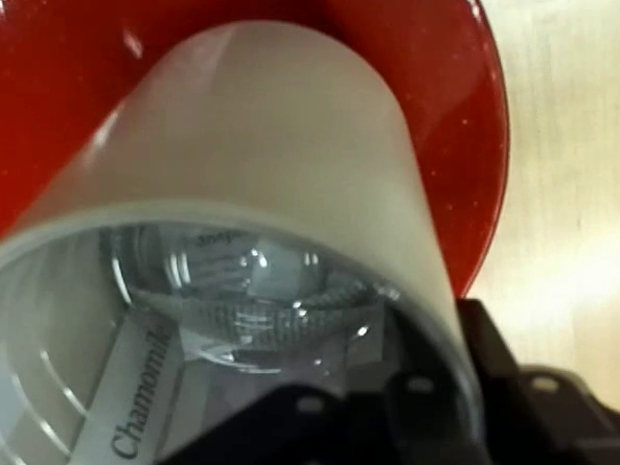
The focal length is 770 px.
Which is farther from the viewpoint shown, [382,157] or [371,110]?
[371,110]

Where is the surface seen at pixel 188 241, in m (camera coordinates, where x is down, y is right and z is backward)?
(0.003, -0.034, -0.214)

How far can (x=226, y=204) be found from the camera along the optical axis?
12.0 cm

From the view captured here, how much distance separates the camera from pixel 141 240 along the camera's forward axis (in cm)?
20.9

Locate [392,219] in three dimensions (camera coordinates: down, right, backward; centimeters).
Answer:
(-0.2, 1.5, -14.0)

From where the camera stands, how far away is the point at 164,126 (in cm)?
14.8

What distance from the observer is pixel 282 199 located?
126mm

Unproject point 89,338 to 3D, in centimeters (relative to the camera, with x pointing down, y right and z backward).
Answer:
(2.7, -5.6, -19.1)

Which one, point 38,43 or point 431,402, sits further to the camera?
point 38,43

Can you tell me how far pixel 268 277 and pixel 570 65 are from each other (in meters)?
0.112

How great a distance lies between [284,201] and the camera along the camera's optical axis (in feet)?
0.411

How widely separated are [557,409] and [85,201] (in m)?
0.082

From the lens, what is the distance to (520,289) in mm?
290

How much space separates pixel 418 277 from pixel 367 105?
0.221ft

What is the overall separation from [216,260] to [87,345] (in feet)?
0.145

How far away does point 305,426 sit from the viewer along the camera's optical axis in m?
0.111

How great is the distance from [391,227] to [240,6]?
0.105m

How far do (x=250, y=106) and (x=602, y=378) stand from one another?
23.0 centimetres

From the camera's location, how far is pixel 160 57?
230 mm

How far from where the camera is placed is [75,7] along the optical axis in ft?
0.723

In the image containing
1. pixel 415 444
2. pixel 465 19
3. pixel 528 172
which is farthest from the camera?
pixel 528 172

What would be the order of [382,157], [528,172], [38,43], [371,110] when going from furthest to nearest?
[528,172]
[38,43]
[371,110]
[382,157]

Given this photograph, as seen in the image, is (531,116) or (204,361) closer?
(204,361)
